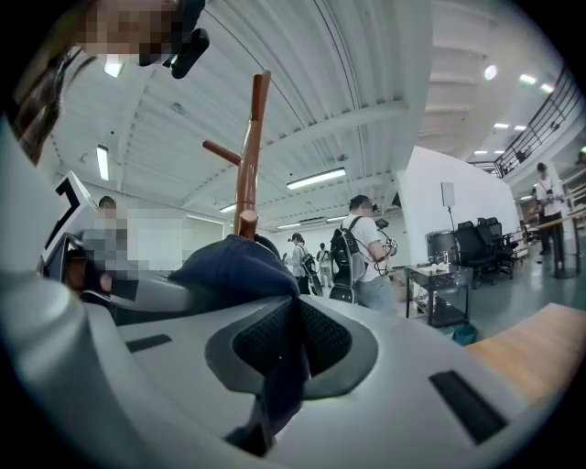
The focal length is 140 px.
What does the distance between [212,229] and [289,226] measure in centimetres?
297.2

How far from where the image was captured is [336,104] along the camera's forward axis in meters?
1.349

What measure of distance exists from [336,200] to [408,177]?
233.7 centimetres

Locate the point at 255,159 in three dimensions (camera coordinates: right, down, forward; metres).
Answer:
(-0.070, -0.128, 0.227)

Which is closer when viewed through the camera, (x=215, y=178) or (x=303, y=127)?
(x=303, y=127)

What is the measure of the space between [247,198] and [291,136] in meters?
2.111

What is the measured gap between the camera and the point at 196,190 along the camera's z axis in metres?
3.221

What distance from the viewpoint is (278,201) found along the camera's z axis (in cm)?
433.1

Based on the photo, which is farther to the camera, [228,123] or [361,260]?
[228,123]

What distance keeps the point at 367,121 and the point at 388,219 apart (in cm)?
433.6

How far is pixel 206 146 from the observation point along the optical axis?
0.687ft

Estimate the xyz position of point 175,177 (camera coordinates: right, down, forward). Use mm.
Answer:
(-2773, -1267, 2527)

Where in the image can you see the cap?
(223, 267)

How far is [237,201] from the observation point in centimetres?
20.7

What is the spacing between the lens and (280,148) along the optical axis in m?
1.940

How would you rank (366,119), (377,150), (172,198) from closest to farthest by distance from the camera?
1. (366,119)
2. (377,150)
3. (172,198)

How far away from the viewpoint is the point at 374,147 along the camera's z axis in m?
2.055

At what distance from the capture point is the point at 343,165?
2.641 meters
